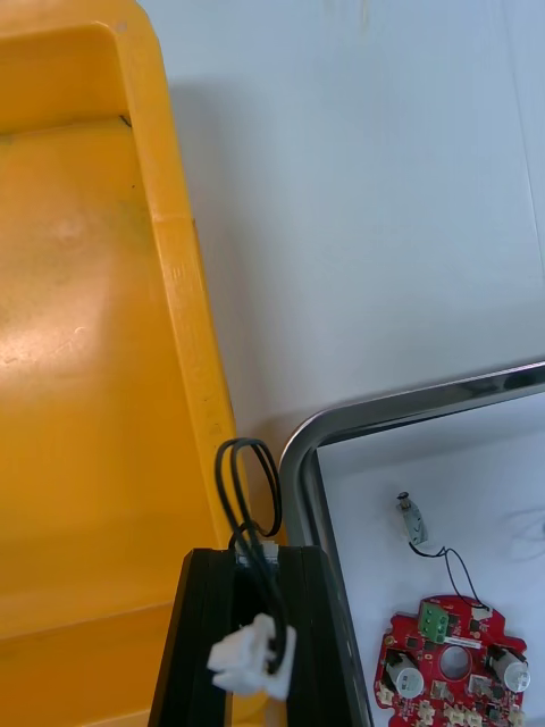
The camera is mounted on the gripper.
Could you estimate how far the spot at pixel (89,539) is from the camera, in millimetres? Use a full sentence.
The camera depth at the spot at pixel (89,539) is 249 mm.
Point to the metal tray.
(298,456)
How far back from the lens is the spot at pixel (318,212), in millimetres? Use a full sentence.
Measured from the camera, the spot at pixel (318,212) is 247 mm away.
